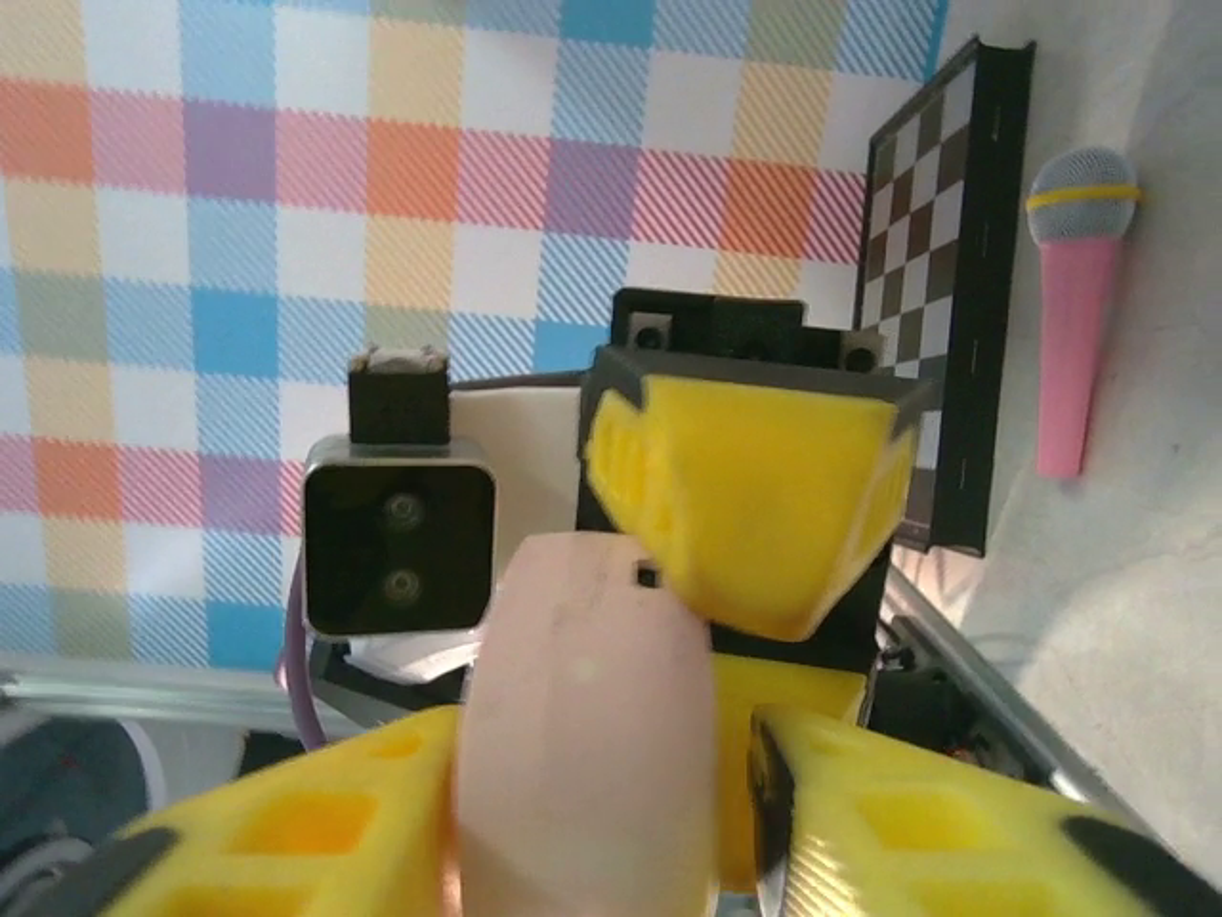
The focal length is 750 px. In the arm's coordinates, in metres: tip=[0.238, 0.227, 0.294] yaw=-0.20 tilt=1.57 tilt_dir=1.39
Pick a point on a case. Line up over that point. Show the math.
Case: at (583, 726)
Going straight down, the gripper lands: right of the picture
Error right in the picture: about 0.013 m (measured in the arm's xy plane; from this camera angle, the point appears left of the landing spot)
Error up in the picture: about -0.011 m
Picture right, in the arm's axes = (cos(yaw), sin(yaw)) = (cos(-0.20), sin(-0.20)) = (0.980, -0.199)
Picture up, in the arm's axes = (-sin(yaw), cos(yaw)) = (0.199, 0.980)
Move = error right * picture right + error up * picture up = 0.013 * (0.980, -0.199) + (-0.011) * (0.199, 0.980) = (0.011, -0.013) m
New position = tip + move = (0.238, 0.227) + (0.011, -0.013) = (0.249, 0.214) m
Length of the move = sqrt(0.011^2 + (-0.013)^2) = 0.017 m
Lined up before the move (within 0.02 m)? 0.017 < 0.02, so yes
